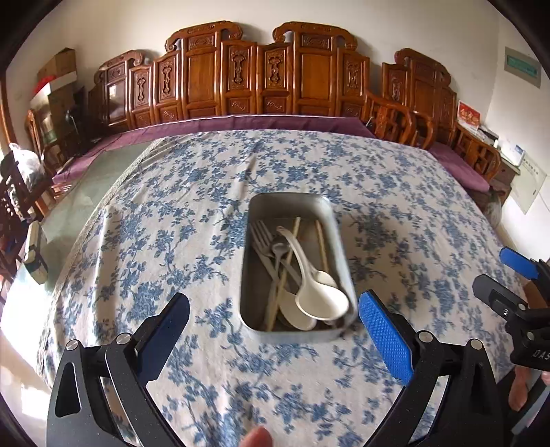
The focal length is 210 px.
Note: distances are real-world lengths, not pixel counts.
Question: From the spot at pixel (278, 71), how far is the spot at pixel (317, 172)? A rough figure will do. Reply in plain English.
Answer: Roughly 0.99 m in a straight line.

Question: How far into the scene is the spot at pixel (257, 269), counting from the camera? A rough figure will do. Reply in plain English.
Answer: Somewhere near 0.29 m.

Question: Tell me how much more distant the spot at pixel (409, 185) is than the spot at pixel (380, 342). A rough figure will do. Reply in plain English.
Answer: By about 0.37 m.

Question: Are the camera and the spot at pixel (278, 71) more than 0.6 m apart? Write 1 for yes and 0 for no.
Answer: 1

